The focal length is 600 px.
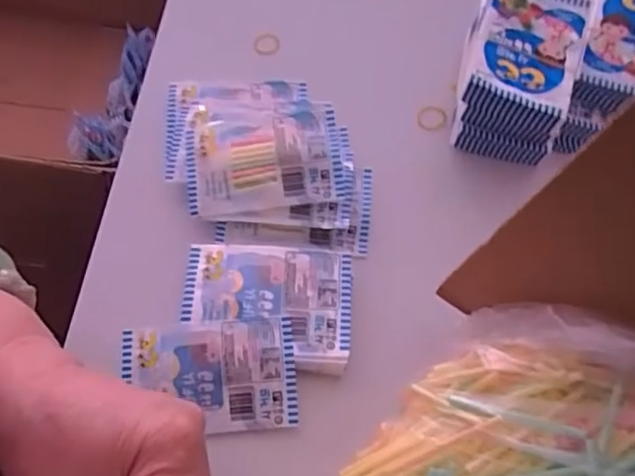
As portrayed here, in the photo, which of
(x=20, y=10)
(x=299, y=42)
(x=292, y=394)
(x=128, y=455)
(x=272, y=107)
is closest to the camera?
(x=128, y=455)

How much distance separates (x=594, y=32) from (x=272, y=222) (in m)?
0.27

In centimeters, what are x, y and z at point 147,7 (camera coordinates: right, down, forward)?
(-20.8, -28.3, 73.6)

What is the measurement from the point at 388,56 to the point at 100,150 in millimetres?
297

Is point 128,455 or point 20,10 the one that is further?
point 20,10

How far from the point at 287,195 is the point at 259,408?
13.6 centimetres

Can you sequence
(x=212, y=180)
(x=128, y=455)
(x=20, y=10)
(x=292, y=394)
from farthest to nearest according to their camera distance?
(x=20, y=10)
(x=212, y=180)
(x=292, y=394)
(x=128, y=455)

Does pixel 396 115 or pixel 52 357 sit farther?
pixel 396 115

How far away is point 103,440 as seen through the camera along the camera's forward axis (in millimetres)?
237

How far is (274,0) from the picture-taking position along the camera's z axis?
532 mm

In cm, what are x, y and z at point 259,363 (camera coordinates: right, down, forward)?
(-3.5, 7.5, 35.8)

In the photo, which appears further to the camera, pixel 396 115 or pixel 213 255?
pixel 396 115

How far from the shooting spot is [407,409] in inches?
12.12

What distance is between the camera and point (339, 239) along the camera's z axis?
411 mm

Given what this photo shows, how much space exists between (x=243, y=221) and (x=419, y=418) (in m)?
0.17

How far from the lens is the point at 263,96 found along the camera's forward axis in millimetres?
447

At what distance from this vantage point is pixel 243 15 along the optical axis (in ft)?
1.74

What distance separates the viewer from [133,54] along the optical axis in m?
0.64

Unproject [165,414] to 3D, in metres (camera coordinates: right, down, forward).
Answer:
(-0.063, 0.073, 0.248)

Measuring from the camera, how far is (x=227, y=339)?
36.0cm

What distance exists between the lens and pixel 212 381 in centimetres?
35.7

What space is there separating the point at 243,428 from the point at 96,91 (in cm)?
64.0

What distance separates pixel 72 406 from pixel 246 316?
137 millimetres
